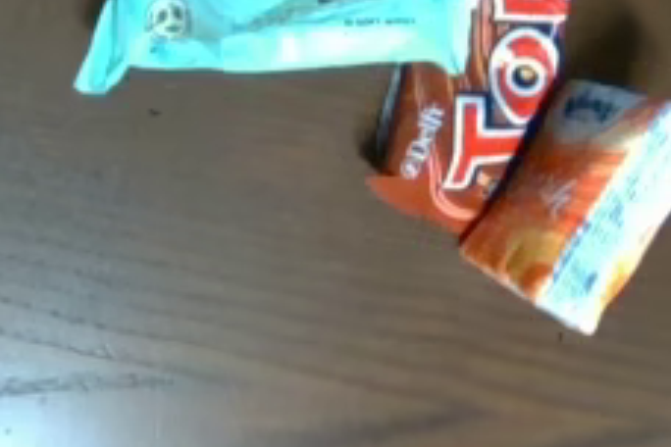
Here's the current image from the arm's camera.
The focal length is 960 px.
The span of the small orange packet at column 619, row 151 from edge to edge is 4.6 cm.
